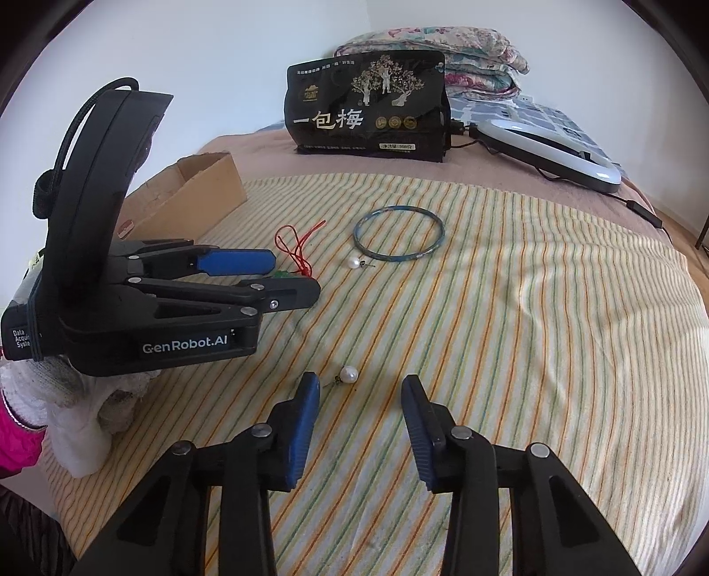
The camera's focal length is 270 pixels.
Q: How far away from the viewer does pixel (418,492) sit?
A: 96 mm
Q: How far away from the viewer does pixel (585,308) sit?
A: 134 mm
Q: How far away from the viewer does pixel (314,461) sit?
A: 111 mm
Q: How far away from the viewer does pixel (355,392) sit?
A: 130 mm
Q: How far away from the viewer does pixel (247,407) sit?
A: 131 mm
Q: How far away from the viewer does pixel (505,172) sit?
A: 265 mm
